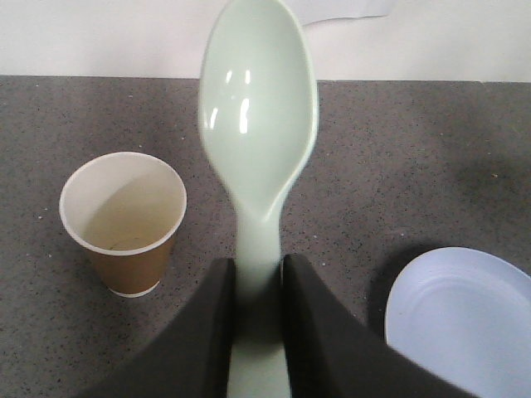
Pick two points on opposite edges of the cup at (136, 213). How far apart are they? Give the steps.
Physical span ≈ 8.5 cm
Endpoints: (85, 250), (182, 181)
Span in the image = √((182 − 85)² + (250 − 181)²) = 119 px
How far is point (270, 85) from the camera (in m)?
0.13
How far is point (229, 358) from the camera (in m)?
0.10
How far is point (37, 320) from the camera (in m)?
0.36
